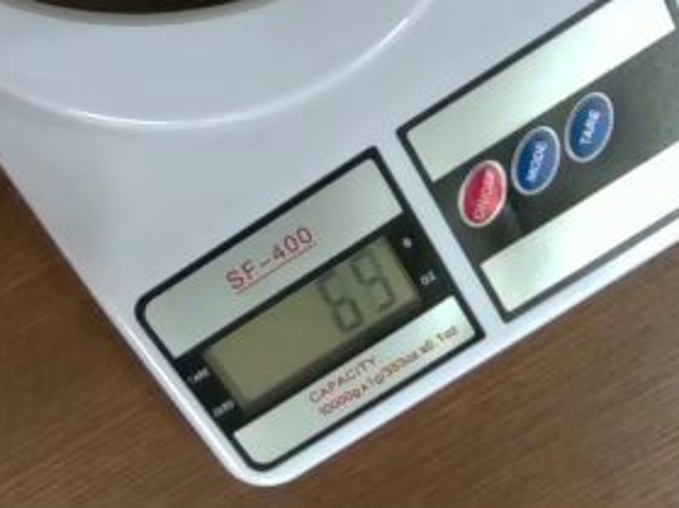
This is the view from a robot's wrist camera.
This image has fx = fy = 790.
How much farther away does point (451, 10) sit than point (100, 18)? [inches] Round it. 1 inch.
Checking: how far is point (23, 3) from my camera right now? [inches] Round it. 6 inches.
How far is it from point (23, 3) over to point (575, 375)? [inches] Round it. 6 inches.
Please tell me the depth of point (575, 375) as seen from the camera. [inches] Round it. 9 inches.
